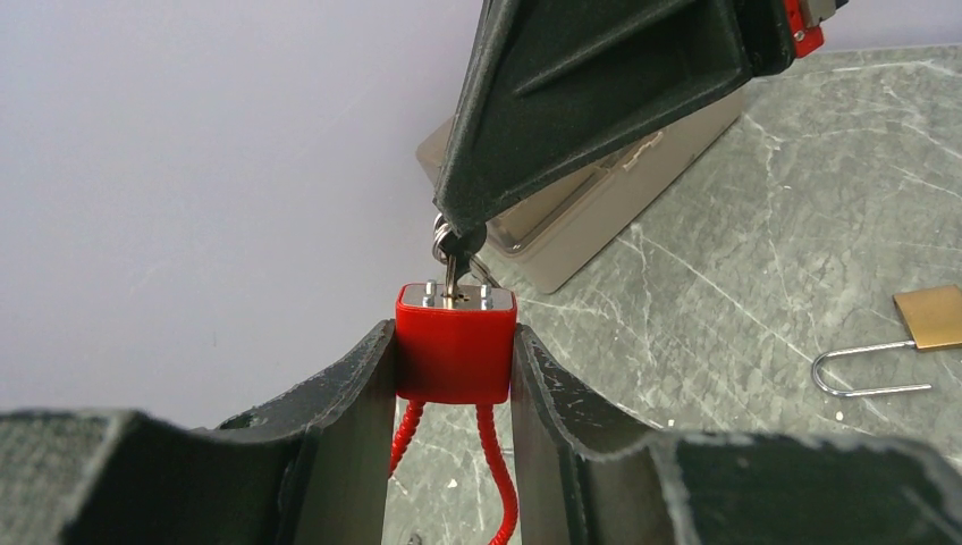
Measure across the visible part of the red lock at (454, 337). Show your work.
True span ≈ 3.3 cm
Endpoints: (450, 403), (457, 289)
Span in pixels = √((457 − 450)² + (403 − 289)²) = 114 px
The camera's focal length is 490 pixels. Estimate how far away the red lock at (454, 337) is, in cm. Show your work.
Depth = focal length × true span / span in pixels = 490 × 3.3 / 114 = 14.2 cm
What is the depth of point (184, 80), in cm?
53.7
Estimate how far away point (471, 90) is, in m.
0.12
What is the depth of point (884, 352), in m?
0.44
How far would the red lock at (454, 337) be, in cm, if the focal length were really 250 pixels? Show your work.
Depth = focal length × true span / span in pixels = 250 × 3.3 / 114 = 7.2 cm
